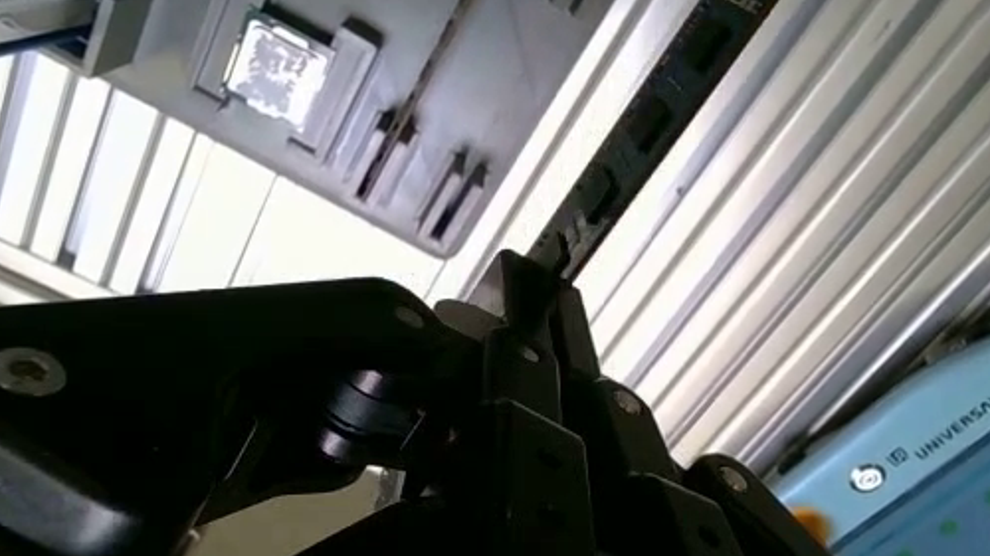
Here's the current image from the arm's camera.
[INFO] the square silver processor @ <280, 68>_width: 3.5 cm
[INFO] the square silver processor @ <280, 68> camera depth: 31.3 cm
